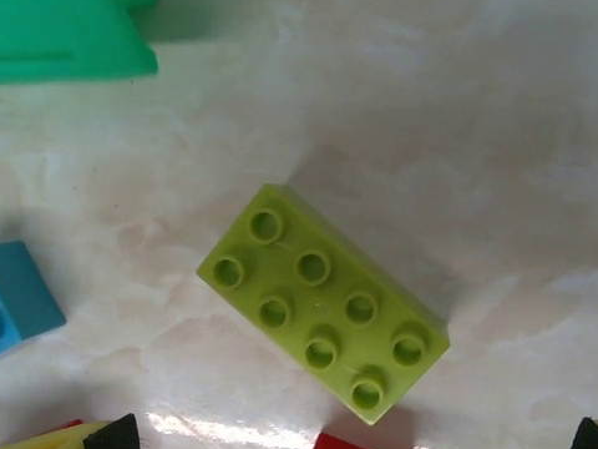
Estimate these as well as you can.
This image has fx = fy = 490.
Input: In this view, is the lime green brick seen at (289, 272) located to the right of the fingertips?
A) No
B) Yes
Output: A)
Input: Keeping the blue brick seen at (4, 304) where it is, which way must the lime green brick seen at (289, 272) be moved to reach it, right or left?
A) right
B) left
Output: B)
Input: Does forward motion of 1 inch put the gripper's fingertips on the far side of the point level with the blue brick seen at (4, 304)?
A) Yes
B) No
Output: B)
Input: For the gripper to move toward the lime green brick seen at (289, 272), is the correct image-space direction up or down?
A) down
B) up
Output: B)
